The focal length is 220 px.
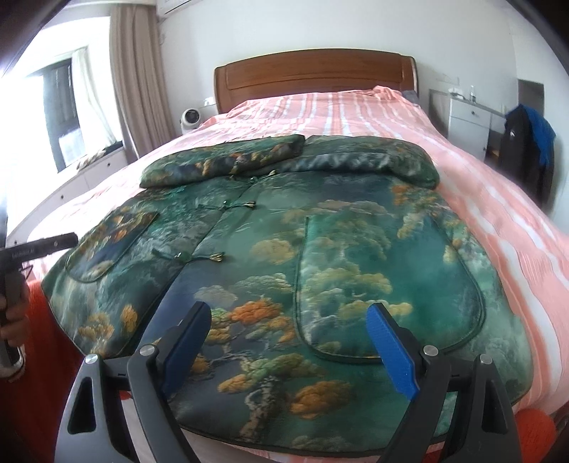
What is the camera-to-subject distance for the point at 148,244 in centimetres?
22.9

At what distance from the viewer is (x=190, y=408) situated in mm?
98

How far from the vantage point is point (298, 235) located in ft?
0.680

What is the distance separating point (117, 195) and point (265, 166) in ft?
1.248

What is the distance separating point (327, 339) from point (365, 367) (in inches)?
1.20

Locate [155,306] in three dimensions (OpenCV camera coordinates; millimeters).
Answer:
(-112, 54, 164)

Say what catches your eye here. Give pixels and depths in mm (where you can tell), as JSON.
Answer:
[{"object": "white cabinet", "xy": [469, 124]}, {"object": "white fan", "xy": [190, 119], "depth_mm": 1807}]

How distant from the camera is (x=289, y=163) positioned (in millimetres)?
320

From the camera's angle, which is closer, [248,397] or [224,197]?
[248,397]

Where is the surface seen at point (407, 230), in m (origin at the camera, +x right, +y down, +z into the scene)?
(0.122, -0.014, 0.192)

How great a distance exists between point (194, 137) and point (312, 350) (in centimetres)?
106.9

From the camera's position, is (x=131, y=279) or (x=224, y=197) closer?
(x=131, y=279)

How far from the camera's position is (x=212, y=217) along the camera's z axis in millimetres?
258

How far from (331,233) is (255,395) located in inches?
5.88

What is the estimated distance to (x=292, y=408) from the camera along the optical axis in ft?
0.323

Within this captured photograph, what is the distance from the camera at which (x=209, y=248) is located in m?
0.210

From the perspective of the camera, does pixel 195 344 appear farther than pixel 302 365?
No

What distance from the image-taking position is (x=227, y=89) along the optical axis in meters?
1.571
